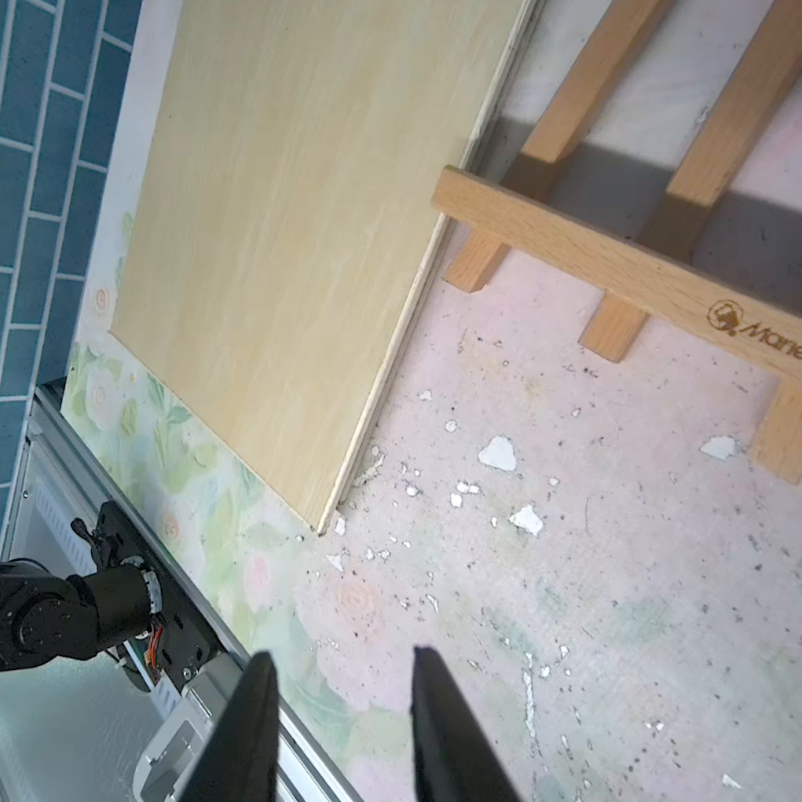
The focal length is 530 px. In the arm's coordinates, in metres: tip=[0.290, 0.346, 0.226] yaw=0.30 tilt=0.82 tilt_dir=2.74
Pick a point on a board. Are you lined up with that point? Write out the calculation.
Board: at (303, 167)
Where the gripper would land if lowered straight down: (609, 492)
Offset right in the image ≈ -0.189 m
Offset up in the image ≈ 0.191 m
Image right, in the arm's axes = (cos(yaw), sin(yaw)) = (cos(0.30), sin(0.30)) = (0.955, 0.296)
Image up, in the arm's axes = (-sin(yaw), cos(yaw)) = (-0.296, 0.955)
Move = offset right · image right + offset up · image up = -0.189 · (0.955, 0.296) + 0.191 · (-0.296, 0.955) = (-0.237, 0.126) m
New position = tip + move = (0.290, 0.346) + (-0.237, 0.126) = (0.053, 0.472) m
Distance to move = √((-0.237)² + 0.126²) = 0.268 m
Lined up (within 0.02 m)? 0.268 ≥ 0.02, so no
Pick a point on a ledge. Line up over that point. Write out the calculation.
Ledge: at (686, 298)
Where the gripper would land if lowered straight down: (609, 492)
Offset right in the image ≈ 0.037 m
Offset up in the image ≈ 0.081 m
Image right, in the arm's axes = (cos(yaw), sin(yaw)) = (cos(0.30), sin(0.30)) = (0.955, 0.296)
Image up, in the arm's axes = (-sin(yaw), cos(yaw)) = (-0.296, 0.955)
Move = offset right · image right + offset up · image up = 0.037 · (0.955, 0.296) + 0.081 · (-0.296, 0.955) = (0.011, 0.088) m
New position = tip + move = (0.290, 0.346) + (0.011, 0.088) = (0.301, 0.434) m
Distance to move = √(0.011² + 0.088²) = 0.089 m
Lined up before the move (within 0.02 m)? 0.089 ≥ 0.02, so no
